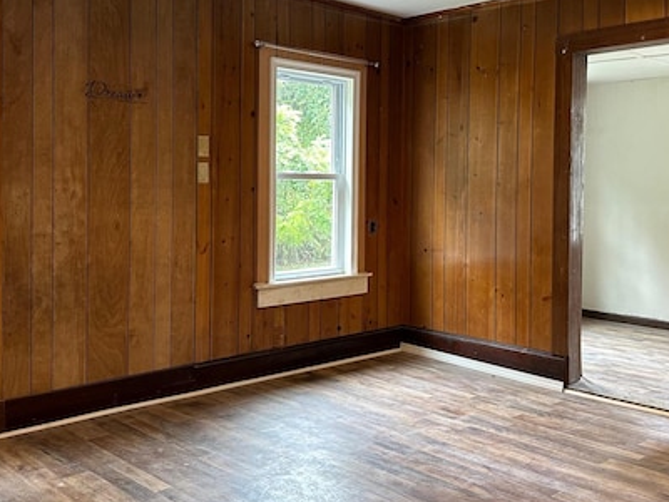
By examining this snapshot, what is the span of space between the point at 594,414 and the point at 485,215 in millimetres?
1540

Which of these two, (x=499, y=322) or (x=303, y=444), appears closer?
(x=303, y=444)

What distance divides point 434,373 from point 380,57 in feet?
7.79

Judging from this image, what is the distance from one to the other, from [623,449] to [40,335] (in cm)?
301

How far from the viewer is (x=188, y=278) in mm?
4317

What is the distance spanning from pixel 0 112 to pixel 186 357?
1753mm

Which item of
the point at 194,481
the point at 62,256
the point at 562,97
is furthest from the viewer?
the point at 562,97

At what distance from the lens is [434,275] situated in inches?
216

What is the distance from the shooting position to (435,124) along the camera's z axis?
5.38m

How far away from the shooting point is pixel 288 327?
16.2 feet

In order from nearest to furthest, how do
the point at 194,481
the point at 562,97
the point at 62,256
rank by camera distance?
1. the point at 194,481
2. the point at 62,256
3. the point at 562,97

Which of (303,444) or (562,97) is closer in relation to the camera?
(303,444)

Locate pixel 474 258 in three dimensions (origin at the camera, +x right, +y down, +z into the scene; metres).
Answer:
(1.01, 0.05, 5.19)

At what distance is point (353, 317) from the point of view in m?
5.38

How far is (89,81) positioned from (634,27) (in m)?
3.16

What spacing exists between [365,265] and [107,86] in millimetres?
2383

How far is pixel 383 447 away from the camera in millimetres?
3620

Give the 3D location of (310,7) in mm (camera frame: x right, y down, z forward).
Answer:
(-168, -1685, 4842)

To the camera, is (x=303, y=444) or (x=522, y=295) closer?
(x=303, y=444)

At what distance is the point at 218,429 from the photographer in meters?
3.82

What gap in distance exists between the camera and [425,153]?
5.47 m

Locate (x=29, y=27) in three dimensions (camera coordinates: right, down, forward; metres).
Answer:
(-1.54, -1.13, 3.54)

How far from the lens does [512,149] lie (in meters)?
4.88
